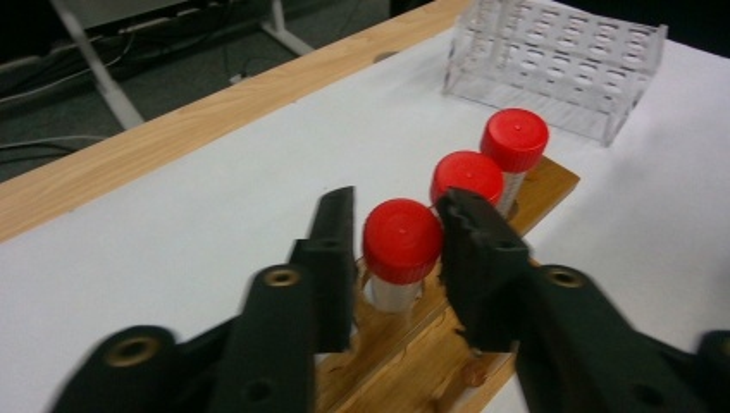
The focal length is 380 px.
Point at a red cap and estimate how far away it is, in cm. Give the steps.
Pixel: (402, 233)
Endpoints: (402, 200), (402, 284)
Size in pixels = 284 - 200 = 84 px
Physical size ≈ 1.9 cm
Distance = focal length × physical size / size in pixels = 380 × 1.9 / 84 = 8.6 cm
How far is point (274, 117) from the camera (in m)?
0.341
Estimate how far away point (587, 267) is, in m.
0.241
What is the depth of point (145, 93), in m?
1.443
